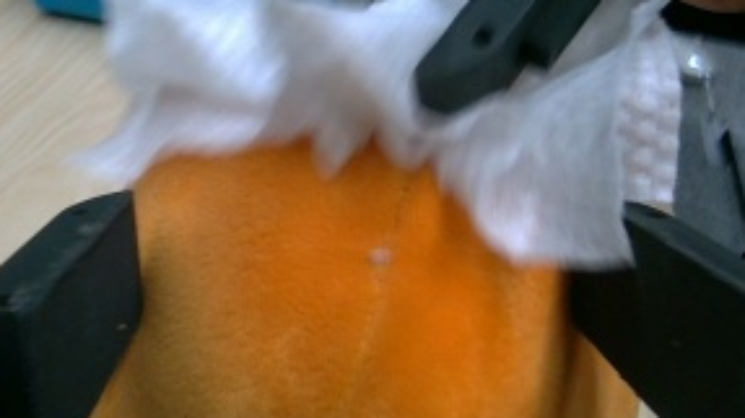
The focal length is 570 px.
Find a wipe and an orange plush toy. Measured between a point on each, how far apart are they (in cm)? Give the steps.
Wipe: at (250, 71), depth: about 9.4 cm
Orange plush toy: at (362, 359), depth: about 8.5 cm
Offset in the image plane: about 4.9 cm
Depth offset = 9.4 - 8.5 = 0.9 cm
Distance = sqrt(offset in the image plane^2 + depth offset^2) = sqrt(4.9^2 + 0.9^2) = 5.0 cm
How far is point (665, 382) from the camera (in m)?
0.071
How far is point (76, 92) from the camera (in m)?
0.258
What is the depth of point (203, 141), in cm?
10.2
